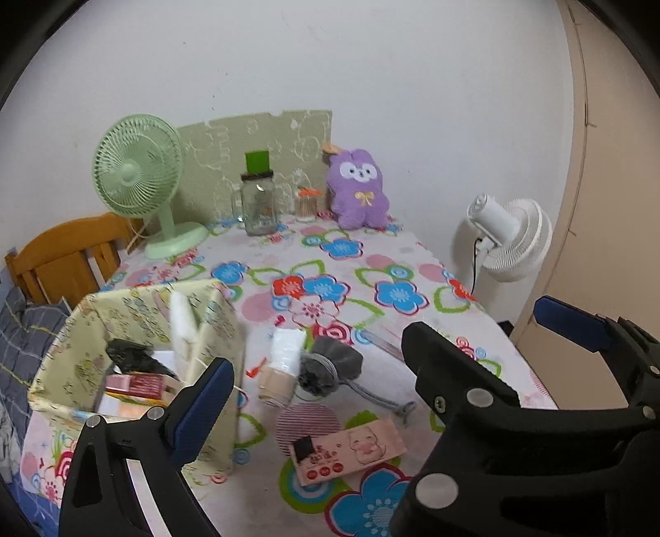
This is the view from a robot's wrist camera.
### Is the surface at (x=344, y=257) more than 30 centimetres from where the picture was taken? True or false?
True

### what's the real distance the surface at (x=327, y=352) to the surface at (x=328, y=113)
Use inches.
23.3 inches

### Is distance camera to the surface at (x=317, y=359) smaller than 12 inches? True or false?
True

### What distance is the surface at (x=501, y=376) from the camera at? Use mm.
238 millimetres

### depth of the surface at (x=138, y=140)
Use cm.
29.9 centimetres

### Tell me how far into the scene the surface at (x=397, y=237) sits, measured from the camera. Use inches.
21.3 inches

